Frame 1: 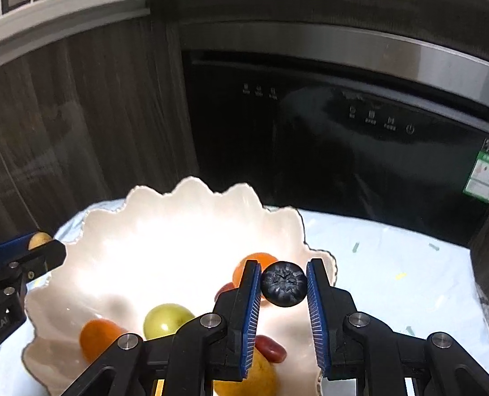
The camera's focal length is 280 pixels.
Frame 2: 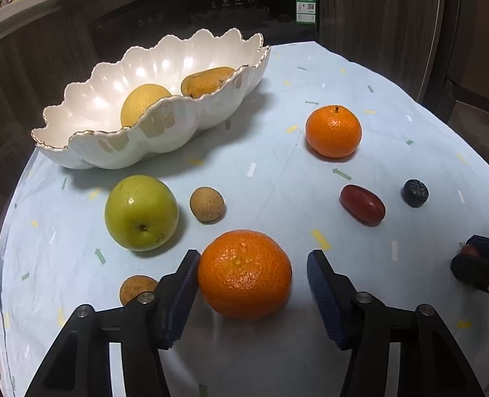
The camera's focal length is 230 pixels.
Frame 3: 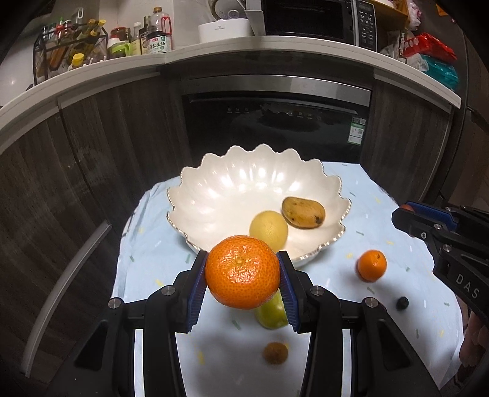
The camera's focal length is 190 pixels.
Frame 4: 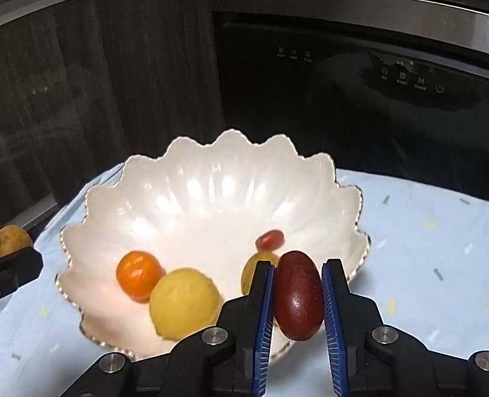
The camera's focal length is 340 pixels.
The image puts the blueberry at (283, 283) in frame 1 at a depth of 112 millimetres.
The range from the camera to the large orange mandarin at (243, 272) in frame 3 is 91 millimetres.
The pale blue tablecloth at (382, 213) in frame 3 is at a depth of 305 millimetres.
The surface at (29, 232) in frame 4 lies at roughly 543 millimetres from the camera.
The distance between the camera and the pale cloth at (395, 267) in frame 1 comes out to 261 millimetres.
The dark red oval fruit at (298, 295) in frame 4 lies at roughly 103 millimetres from the camera.
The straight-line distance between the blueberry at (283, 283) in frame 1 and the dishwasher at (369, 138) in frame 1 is 304 millimetres.
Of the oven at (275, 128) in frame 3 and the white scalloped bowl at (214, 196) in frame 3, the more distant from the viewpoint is the oven.
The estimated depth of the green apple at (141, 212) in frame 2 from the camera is 116 millimetres.
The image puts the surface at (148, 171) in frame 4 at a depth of 384 millimetres.
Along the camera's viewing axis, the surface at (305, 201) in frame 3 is 288 millimetres out.
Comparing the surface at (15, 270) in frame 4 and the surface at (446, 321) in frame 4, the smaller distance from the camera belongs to the surface at (15, 270) in frame 4.
